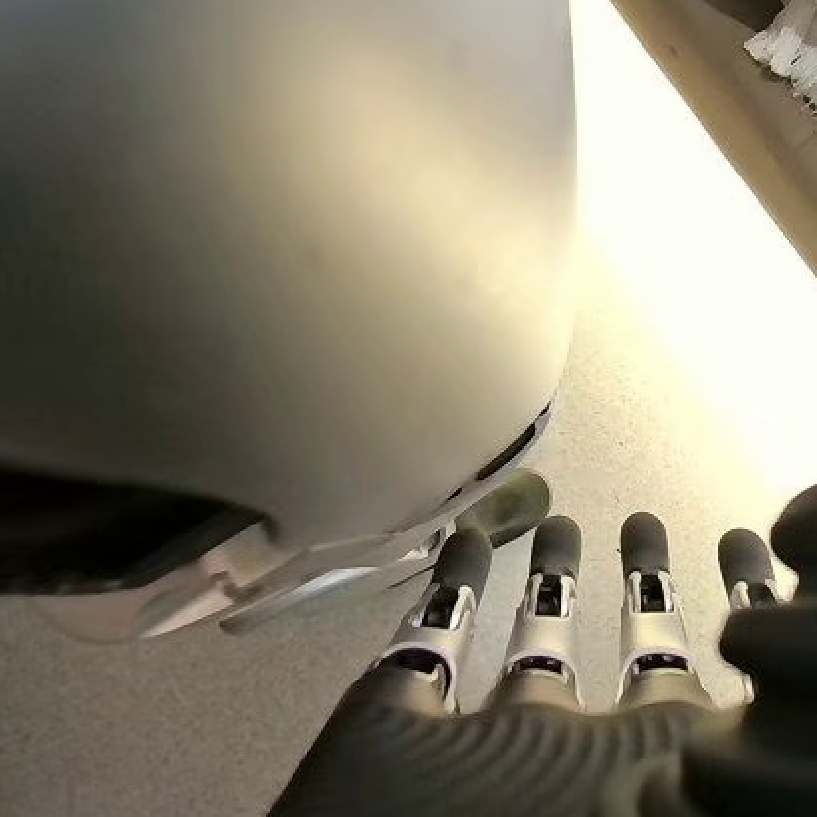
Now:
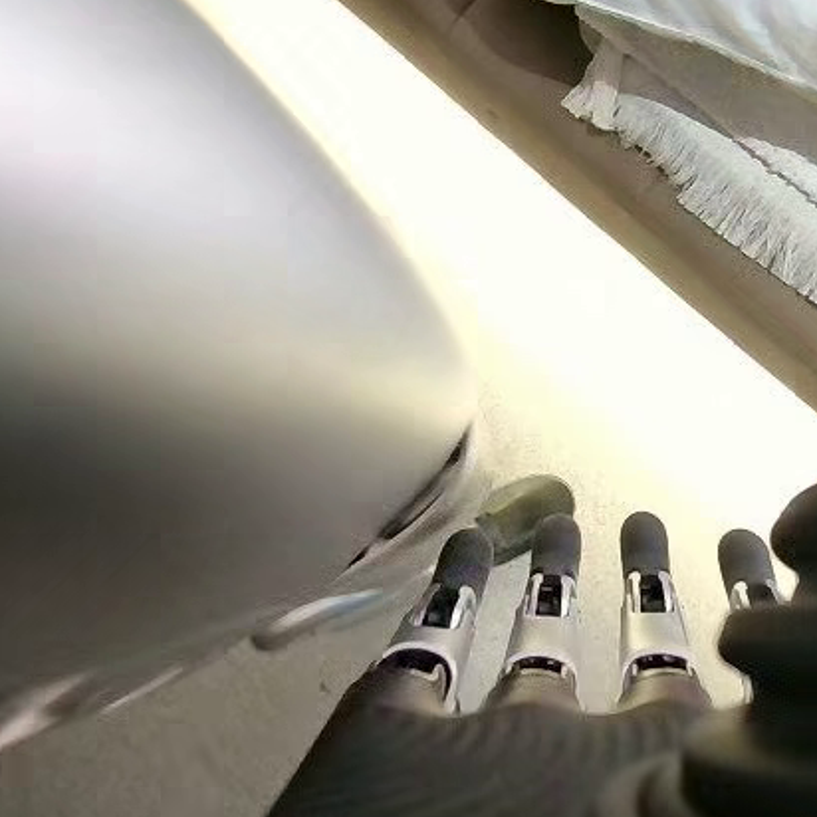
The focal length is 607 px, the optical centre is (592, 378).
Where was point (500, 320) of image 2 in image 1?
[620, 252]
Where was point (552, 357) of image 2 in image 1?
[659, 299]
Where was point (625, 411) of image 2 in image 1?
[716, 366]
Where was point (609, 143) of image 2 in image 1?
[779, 90]
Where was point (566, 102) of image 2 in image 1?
[748, 44]
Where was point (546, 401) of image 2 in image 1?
[644, 337]
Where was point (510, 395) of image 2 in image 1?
[613, 322]
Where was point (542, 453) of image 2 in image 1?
[629, 382]
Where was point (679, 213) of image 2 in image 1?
out of view
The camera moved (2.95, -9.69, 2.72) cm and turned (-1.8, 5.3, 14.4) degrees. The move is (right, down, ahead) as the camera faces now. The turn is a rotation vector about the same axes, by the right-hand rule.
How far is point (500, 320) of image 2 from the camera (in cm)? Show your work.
Match in image 1: (620, 252)
Lens distortion: small
Corrected for the turn = (620, 252) rotated by (1.8, -5.3, -14.4) degrees = (529, 236)
Parallax in y = 236 - 320 = -84 px
Pixels from centre = 236 - 378 = -142 px
Depth = (focal length * move down - pixels from centre * move ahead) / parallax = (607 * (-9.69) - (-142) * 2.72) / (-84) = (-5881.83 - (-386.24)) / (-84) = -5495.59 / (-84) = 65.4 cm
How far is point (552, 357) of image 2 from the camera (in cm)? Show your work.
Match in image 1: (659, 299)
Lens distortion: small
Corrected for the turn = (659, 299) rotated by (1.8, -5.3, -14.4) degrees = (579, 273)
Parallax in y = 273 - 357 = -84 px
Pixels from centre = 273 - 378 = -105 px
Depth = (focal length * move down - pixels from centre * move ahead) / parallax = (607 * (-9.69) - (-105) * 2.72) / (-84) = (-5881.83 - (-285.6)) / (-84) = -5596.23 / (-84) = 66.6 cm
